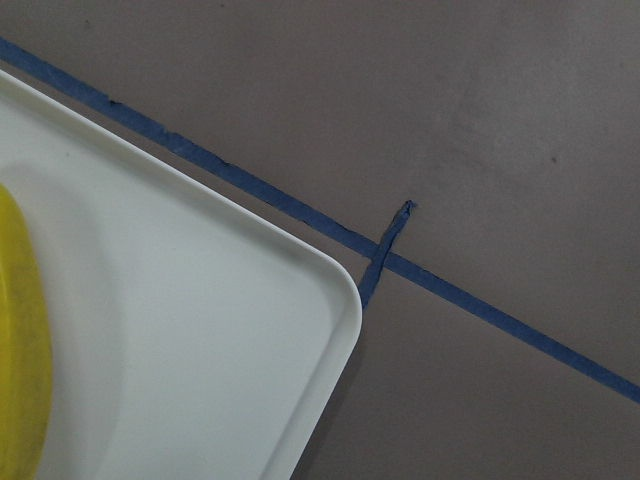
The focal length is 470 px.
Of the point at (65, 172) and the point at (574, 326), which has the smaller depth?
the point at (65, 172)
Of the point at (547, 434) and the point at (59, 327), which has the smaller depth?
the point at (59, 327)
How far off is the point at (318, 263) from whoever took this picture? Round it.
25 cm
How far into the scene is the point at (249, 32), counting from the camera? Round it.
26 cm
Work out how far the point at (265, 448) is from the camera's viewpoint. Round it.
24 cm
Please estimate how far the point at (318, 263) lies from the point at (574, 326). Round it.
17 cm
